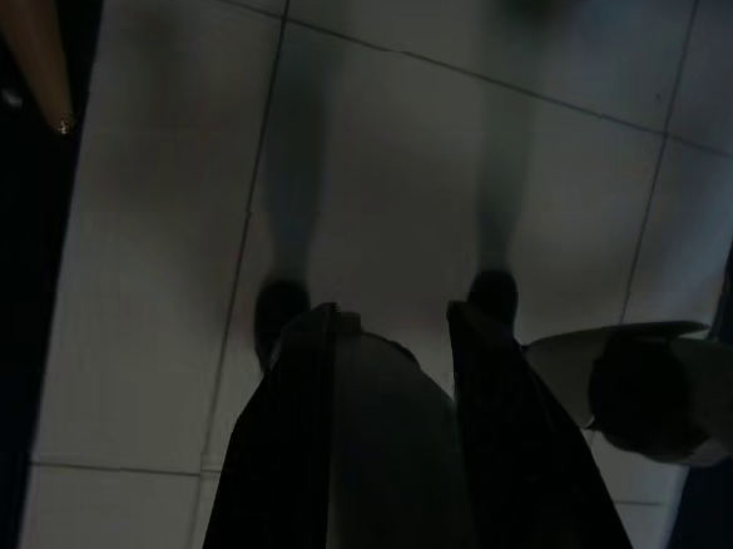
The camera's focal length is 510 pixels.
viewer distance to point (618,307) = 738 mm
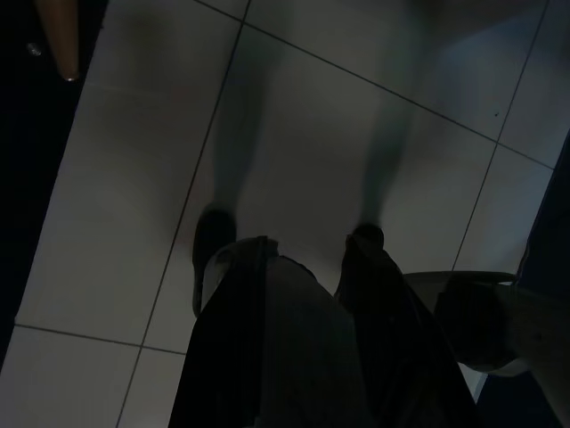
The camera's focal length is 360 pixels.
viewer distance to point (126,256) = 561 mm
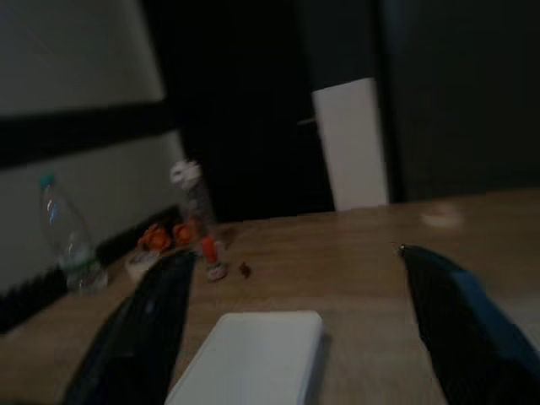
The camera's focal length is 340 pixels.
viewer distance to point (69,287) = 797 mm
